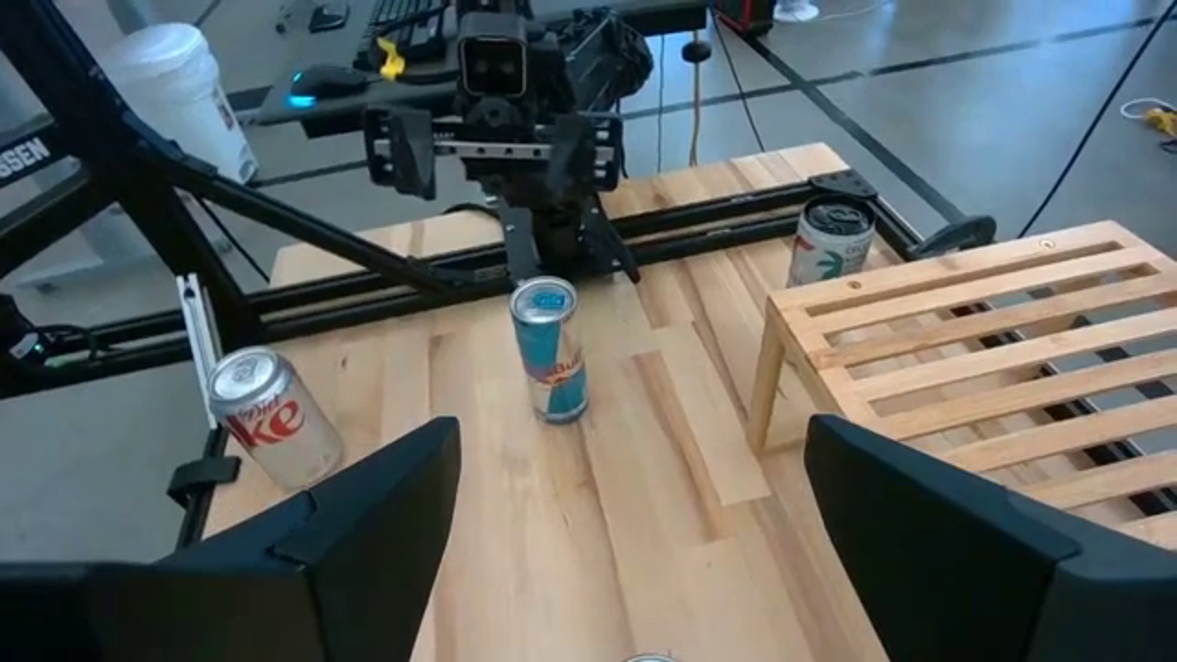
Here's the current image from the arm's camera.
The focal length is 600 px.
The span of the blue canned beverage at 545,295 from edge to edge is 1.9 in.
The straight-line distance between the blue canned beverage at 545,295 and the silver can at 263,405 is 9.0 in.
